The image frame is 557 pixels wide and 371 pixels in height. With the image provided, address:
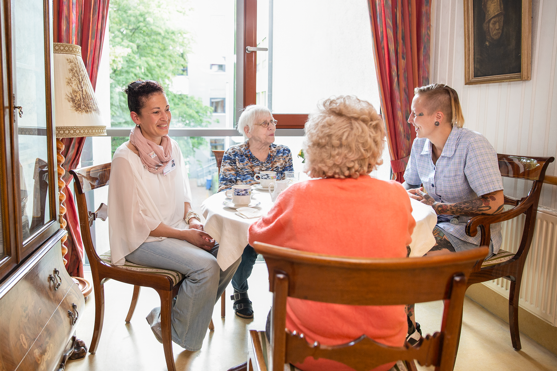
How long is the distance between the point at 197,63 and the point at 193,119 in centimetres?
44

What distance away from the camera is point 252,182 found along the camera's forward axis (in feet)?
8.13

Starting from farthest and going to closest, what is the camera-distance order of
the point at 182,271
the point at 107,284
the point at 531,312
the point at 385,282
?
the point at 107,284 → the point at 531,312 → the point at 182,271 → the point at 385,282

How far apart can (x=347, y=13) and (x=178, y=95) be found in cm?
155

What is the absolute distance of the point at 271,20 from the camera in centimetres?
321

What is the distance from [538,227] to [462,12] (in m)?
1.58

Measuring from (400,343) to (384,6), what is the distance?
270 centimetres

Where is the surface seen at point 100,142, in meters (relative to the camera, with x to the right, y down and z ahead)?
(-1.41, -0.34, 3.15)

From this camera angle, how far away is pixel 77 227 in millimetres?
2787

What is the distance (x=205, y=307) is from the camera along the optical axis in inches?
74.1

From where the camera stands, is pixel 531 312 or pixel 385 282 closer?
pixel 385 282

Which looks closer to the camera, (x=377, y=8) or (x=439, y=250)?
(x=439, y=250)

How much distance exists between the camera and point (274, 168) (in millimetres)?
2625

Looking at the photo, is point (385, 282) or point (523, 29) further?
point (523, 29)

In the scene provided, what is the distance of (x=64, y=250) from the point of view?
2.45 meters

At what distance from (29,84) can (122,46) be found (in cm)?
171

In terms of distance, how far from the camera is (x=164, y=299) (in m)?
1.80

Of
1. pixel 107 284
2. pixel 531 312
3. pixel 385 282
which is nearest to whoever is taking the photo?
pixel 385 282

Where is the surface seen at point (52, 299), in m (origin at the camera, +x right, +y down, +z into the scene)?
(-0.94, 0.47, 1.66)

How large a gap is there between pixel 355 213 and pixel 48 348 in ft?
4.35

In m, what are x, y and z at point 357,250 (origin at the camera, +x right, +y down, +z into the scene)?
(0.20, 0.16, 0.99)

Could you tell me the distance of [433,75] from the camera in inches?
125

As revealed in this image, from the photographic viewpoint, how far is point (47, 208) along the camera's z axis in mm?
1776
